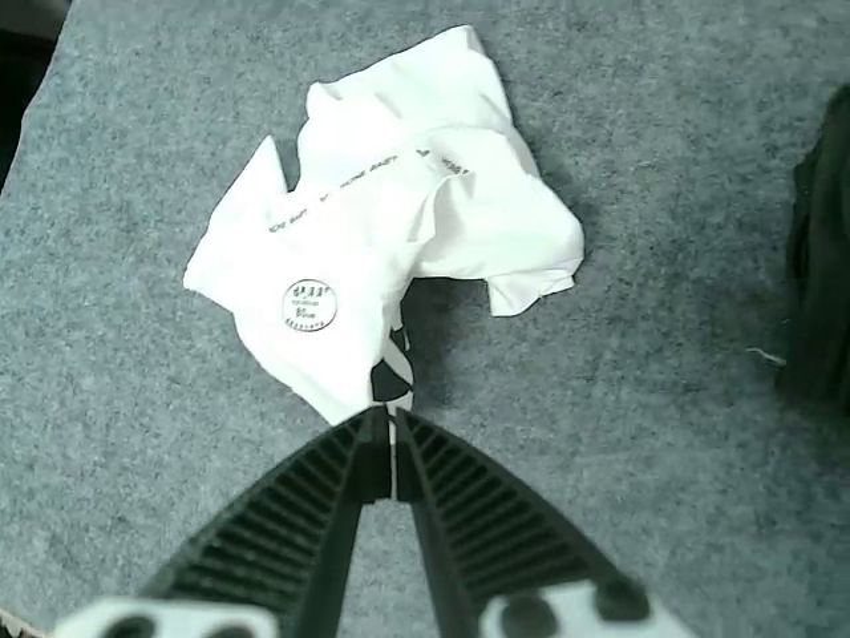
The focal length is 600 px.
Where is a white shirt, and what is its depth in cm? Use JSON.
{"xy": [387, 226], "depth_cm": 24.6}
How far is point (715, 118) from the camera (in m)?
0.286
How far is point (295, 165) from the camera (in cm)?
33.5
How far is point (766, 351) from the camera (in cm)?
27.0
